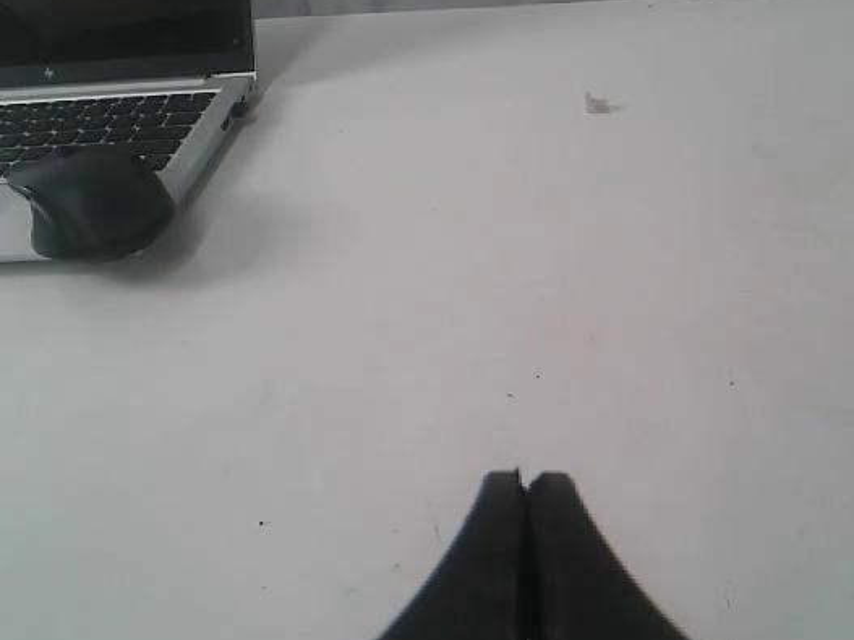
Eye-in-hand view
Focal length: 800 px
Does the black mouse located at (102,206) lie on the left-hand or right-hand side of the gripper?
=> Left
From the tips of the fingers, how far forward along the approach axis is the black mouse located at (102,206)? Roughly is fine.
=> 0.27 meters
